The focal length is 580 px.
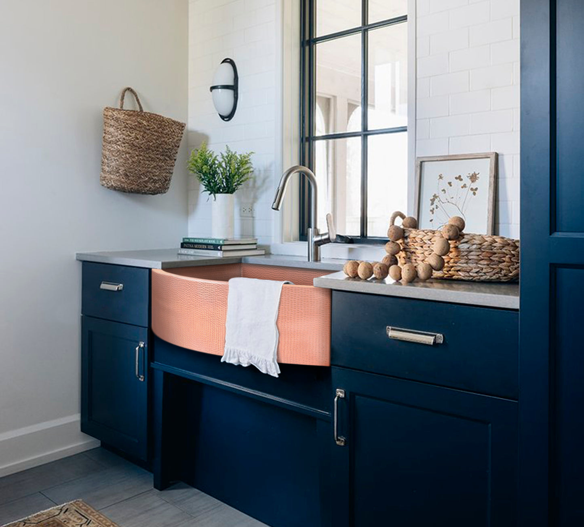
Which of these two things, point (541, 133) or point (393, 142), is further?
point (393, 142)

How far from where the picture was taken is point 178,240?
10.6 feet

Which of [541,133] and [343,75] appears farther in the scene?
[343,75]

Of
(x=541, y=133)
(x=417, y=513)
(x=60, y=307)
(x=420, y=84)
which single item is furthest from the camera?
(x=60, y=307)

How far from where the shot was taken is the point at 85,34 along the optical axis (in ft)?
9.11

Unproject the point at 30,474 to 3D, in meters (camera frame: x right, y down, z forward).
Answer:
(-1.15, 0.93, 2.54)

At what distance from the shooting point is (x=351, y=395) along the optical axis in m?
1.67

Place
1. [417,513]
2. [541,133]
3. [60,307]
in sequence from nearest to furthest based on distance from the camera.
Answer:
[541,133] → [417,513] → [60,307]

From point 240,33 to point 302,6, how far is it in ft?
1.14

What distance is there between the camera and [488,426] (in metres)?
1.42

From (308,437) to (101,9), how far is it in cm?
226

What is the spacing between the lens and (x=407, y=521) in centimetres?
157

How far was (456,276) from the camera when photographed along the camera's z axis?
1.65 m

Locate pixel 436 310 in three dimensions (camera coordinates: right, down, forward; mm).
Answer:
(372, 120, 1490)

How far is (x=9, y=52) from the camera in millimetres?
2504

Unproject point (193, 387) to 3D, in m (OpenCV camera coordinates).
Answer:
(-0.40, 0.50, 2.35)

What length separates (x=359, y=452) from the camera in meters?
1.66

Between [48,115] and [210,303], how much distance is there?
52.7 inches

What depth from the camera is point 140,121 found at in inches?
107

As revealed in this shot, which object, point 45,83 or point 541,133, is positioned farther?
point 45,83

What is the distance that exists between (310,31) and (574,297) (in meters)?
2.10

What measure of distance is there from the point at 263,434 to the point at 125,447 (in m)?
0.77

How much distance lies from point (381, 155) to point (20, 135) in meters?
1.61
